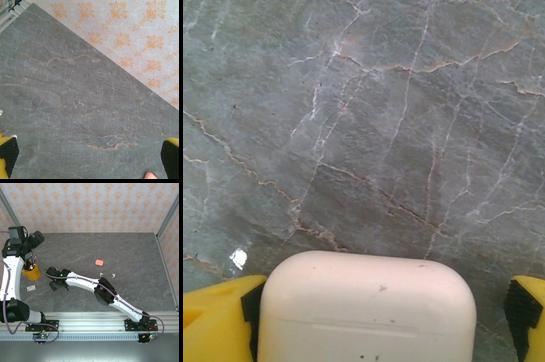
1. How far should the hand move laterally to line up with the white case seen at (366, 290)? (Unit: cm) Tell me briefly.
0.6 centimetres left, approximately.
